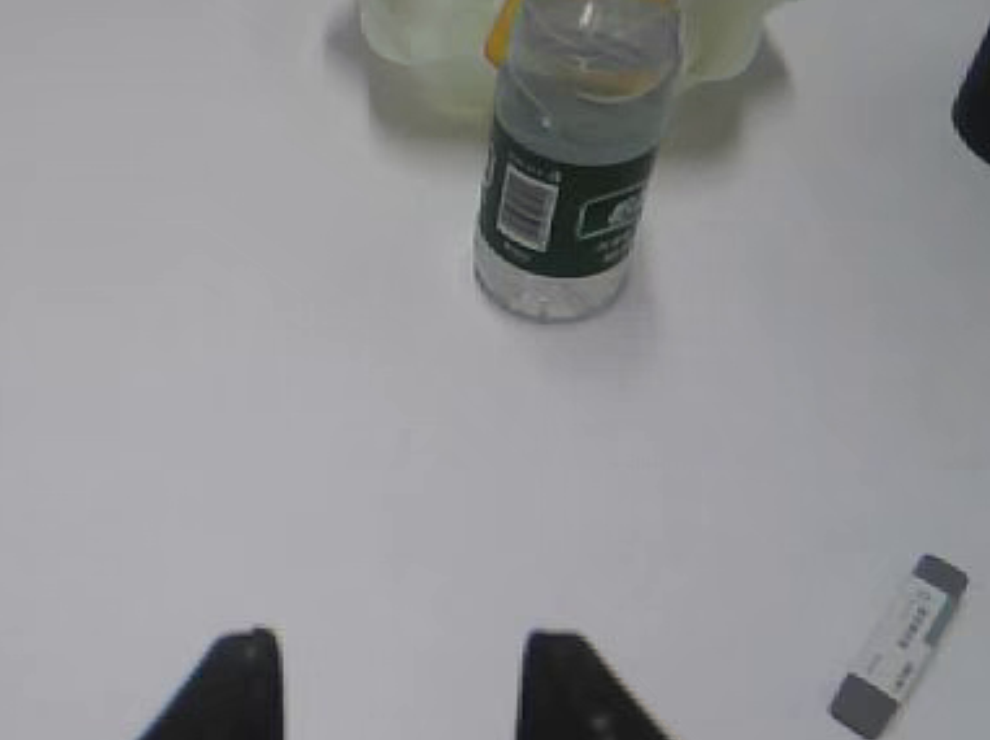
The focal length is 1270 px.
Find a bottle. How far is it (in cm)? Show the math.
Position in the image: (585, 79)
Edge pixels: (501, 66), (675, 76)
Size in pixels = sqrt((675 - 501)^2 + (76 - 66)^2) = 174 px
Physical size ≈ 5.5 cm
Depth = focal length * physical size / size in pixels = 1270 * 5.5 / 174 = 40.1 cm
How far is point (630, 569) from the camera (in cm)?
40.6
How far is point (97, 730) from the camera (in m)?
0.364
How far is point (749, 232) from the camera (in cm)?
51.2
